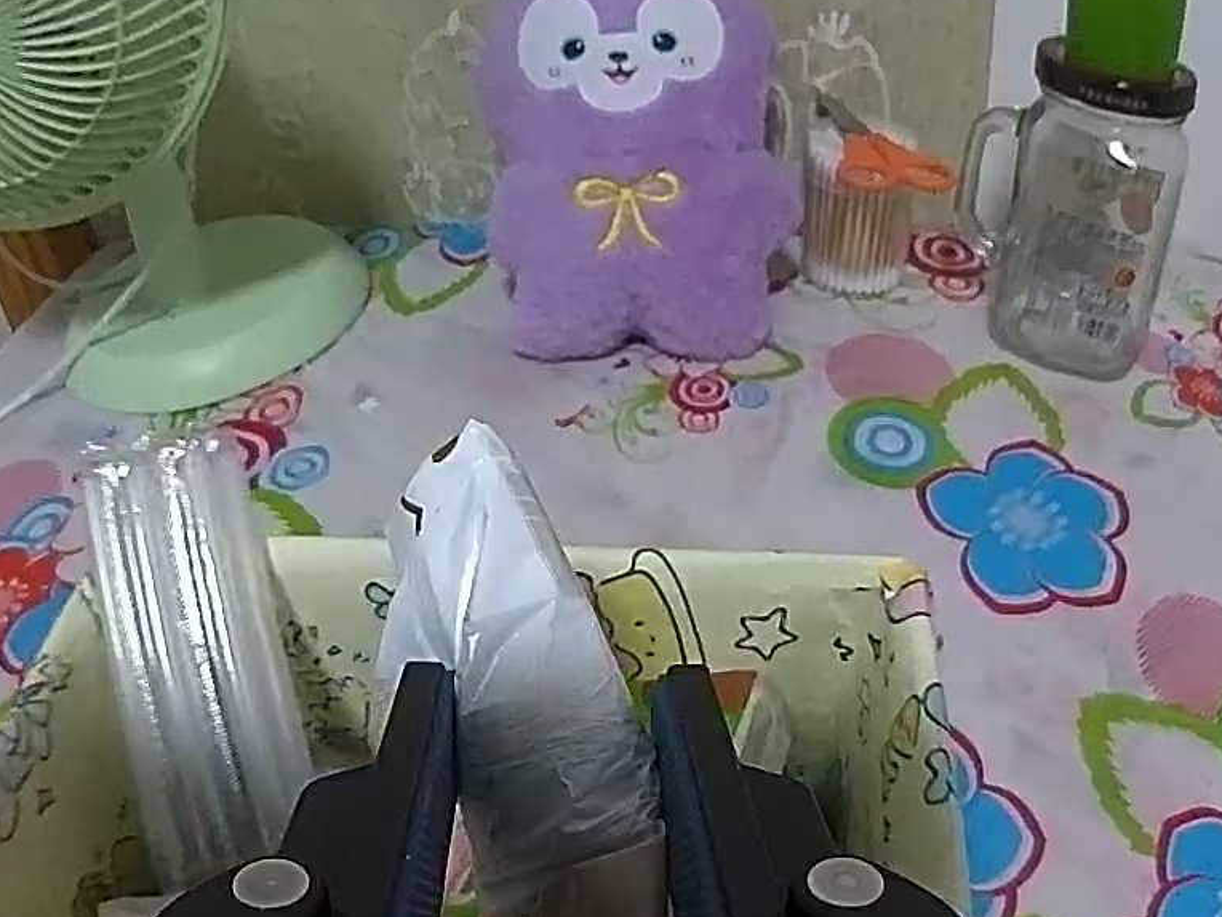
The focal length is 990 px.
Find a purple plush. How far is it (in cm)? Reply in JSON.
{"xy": [643, 205], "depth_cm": 40.1}
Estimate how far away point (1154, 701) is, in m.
0.267
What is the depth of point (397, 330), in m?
0.478
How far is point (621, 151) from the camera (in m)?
0.397
